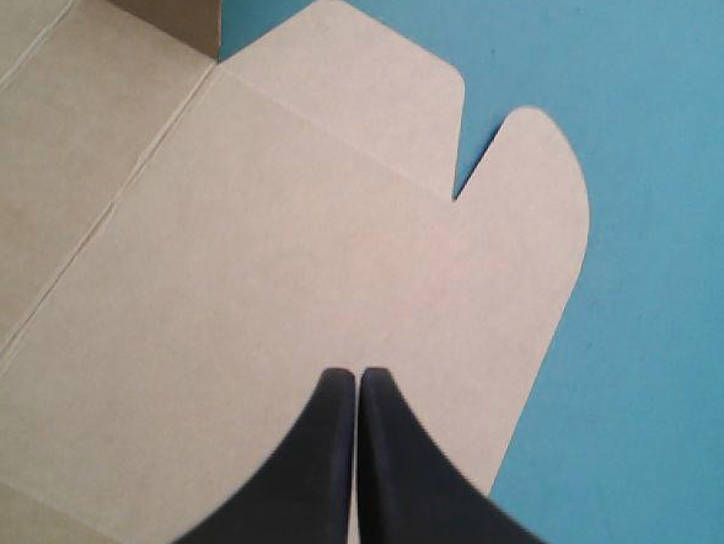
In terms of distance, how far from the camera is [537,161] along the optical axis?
436 millimetres

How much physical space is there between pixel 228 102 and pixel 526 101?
8.47 inches

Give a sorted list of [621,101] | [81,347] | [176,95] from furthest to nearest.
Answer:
[621,101]
[176,95]
[81,347]

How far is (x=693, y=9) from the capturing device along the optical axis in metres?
0.502

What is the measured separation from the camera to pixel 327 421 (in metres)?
0.096

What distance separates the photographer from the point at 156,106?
1.255 ft

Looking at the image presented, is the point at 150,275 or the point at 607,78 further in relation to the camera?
the point at 607,78

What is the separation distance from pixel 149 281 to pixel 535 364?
9.75 inches

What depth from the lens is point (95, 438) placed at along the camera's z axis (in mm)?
332

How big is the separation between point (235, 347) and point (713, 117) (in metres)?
0.405

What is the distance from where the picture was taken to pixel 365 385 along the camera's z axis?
11.0 cm

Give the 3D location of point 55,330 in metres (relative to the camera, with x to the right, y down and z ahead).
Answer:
(-0.171, 0.033, 0.340)

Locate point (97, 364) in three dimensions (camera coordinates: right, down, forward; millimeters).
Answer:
(-148, 52, 341)

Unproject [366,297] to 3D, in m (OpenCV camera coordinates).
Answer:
(0.003, 0.016, 0.385)

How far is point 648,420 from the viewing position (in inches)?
16.08

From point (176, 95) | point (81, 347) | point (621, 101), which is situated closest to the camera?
point (81, 347)

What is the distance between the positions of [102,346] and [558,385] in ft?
0.922

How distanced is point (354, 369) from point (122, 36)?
10.26 inches

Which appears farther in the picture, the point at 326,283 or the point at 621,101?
the point at 621,101

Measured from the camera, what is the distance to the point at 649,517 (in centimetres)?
39.3

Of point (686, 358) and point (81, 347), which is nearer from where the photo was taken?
point (81, 347)

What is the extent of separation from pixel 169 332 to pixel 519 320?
0.728ft

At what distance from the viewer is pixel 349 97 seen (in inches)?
16.34
